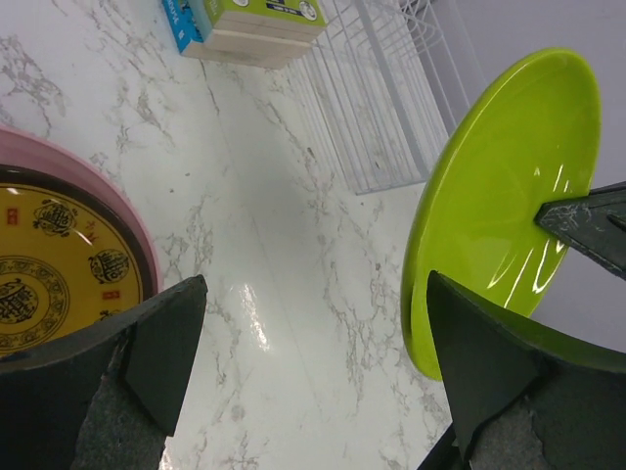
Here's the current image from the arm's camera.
<question>With the pink plate at <24, 151> as reference, answer right or left: where is the green plate at <522, 151> in the image?</question>
<answer>right</answer>
<question>What camera-frame translation would place the pink plate at <24, 151> exactly where the yellow patterned round plate at <74, 269> is (left/right, up/down, forward/back)? I need it in centimeters.</question>
<answer>2.7 cm to the right, 7.4 cm down, 0.6 cm forward</answer>
<question>I need the image direction: is the green plate at <522, 151> up or down from the yellow patterned round plate at <74, 269> in this shot?</question>
<answer>up</answer>
